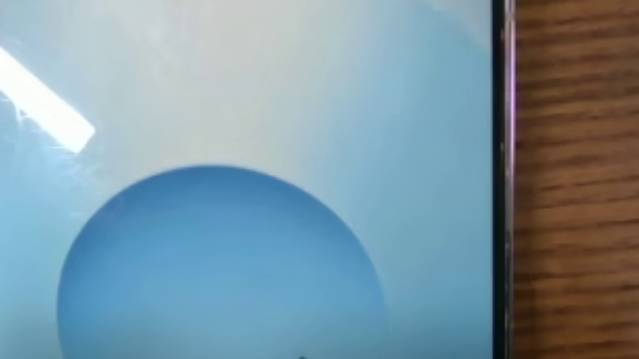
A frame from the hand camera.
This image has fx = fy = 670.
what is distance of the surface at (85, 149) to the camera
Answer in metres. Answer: 0.077 m.
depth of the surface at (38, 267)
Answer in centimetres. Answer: 8.0 cm.
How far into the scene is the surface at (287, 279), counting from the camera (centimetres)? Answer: 7.9 cm.
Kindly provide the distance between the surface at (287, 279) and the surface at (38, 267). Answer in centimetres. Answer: 3.0 cm.
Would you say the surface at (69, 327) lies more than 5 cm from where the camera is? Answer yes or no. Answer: Yes.
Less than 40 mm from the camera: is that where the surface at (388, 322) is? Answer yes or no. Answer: No.
